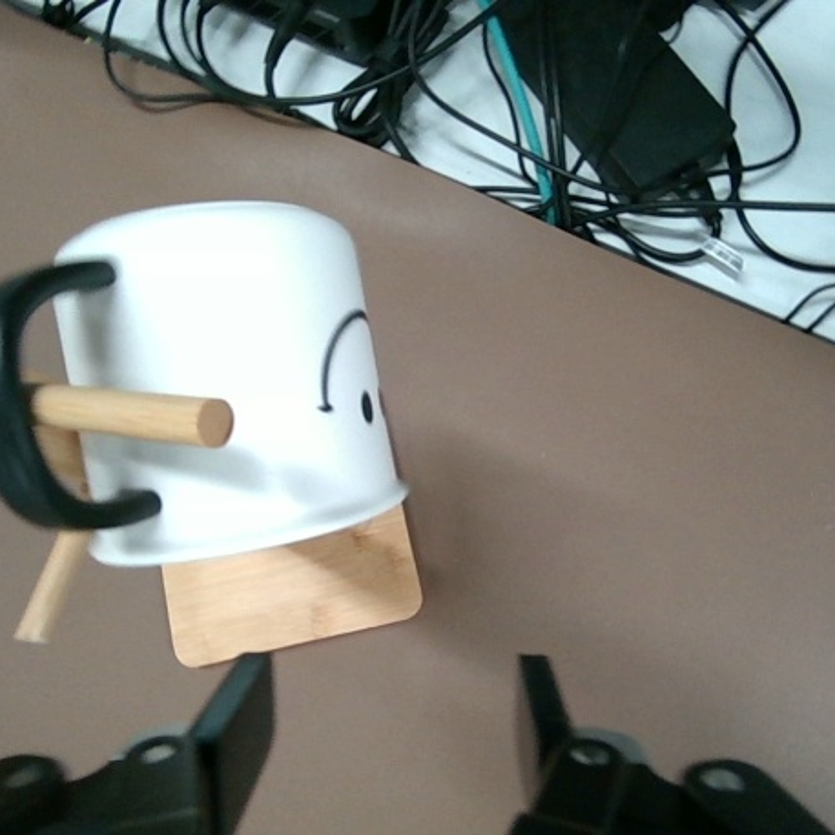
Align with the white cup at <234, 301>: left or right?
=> Left.
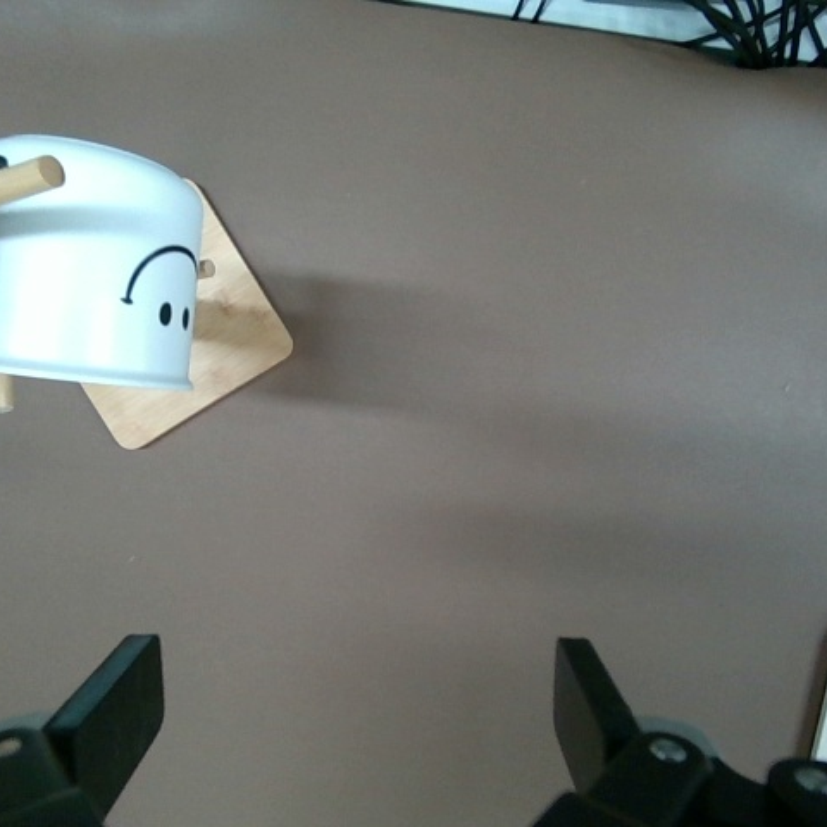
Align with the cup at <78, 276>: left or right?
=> Left.
